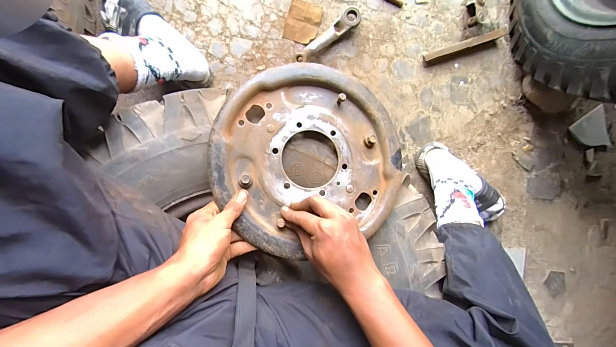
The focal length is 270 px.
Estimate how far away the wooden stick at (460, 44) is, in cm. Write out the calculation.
Edge pixels: (422, 59), (508, 29)
True size ≈ 23.0 cm
Size in pixels = √((508 - 422)² + (59 - 29)²) = 91 px
Distance = focal length · true size / size in pixels = 270 · 23.0 / 91 = 68.2 cm
